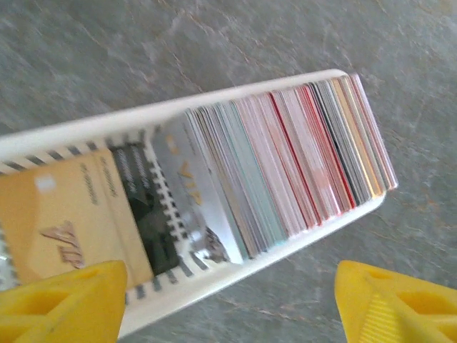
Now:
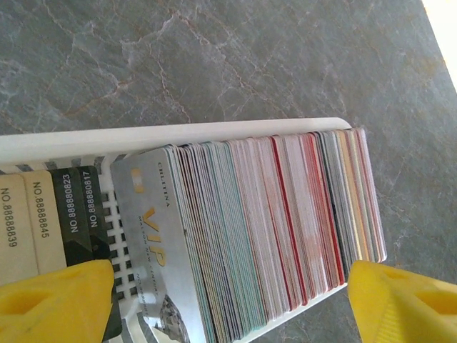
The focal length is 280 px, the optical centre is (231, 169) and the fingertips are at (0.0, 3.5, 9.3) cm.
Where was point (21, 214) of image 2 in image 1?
[96, 181]
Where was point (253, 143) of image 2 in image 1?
[254, 99]
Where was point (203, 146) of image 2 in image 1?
[214, 106]
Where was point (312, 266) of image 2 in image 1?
[322, 192]
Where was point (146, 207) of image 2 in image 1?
[180, 163]
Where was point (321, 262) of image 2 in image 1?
[330, 189]
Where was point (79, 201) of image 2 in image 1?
[133, 168]
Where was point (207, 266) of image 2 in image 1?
[231, 195]
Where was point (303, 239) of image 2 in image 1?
[311, 171]
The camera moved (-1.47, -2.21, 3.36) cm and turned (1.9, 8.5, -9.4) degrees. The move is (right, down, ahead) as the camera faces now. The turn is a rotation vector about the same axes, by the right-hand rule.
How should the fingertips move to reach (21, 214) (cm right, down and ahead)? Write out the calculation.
In image 1: (96, 181)
Lens distortion: small
Without the rotation = (96, 181) rotated by (-1.9, -8.5, 9.4) degrees = (40, 164)
Shift in y = 164 − 214 = -50 px
Pixels from centre = 164 − 169 = -5 px
Depth = (focal length × move down − pixels from centre × move ahead) / shift = (280 × (-2.21) − (-5) × 3.36) / (-50) = (-618.8 − (-16.8)) / (-50) = -602 / (-50) = 12.0 cm
Right of the camera = (x − centre x) × depth / focal length = (21 − 231) × 12.0 / 280 = -9.0 cm
Down from the camera = (y − centre y) × depth / focal length = (214 − 169) × 12.0 / 280 = 1.9 cm
From the fingertips = (right, down, depth) − fingertips = (-9.0, 1.9, 12.0) − (0.0, 3.5, 9.3) = (-9.0, -1.6, 2.7) cm
Between the fingers? no
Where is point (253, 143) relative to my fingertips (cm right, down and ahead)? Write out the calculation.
In image 1: (254, 99)
Lens distortion: small
Without the rotation = (254, 99) rotated by (-1.9, -8.5, 9.4) degrees = (223, 110)
Shift in y = 110 − 143 = -33 px
Pixels from centre = 110 − 169 = -59 px
Depth = (focal length × move down − pixels from centre × move ahead) / shift = (280 × (-2.21) − (-59) × 3.36) / (-33) = (-618.8 − (-198.24)) / (-33) = -420.56 / (-33) = 12.7 cm
Right of the camera = (x − centre x) × depth / focal length = (253 − 231) × 12.7 / 280 = 1.0 cm
Down from the camera = (y − centre y) × depth / focal length = (143 − 169) × 12.7 / 280 = -1.2 cm
From the fingertips = (right, down, depth) − fingertips = (1.0, -1.2, 12.7) − (0.0, 3.5, 9.3) = (1.0, -4.7, 3.4) cm
Between the fingers? no
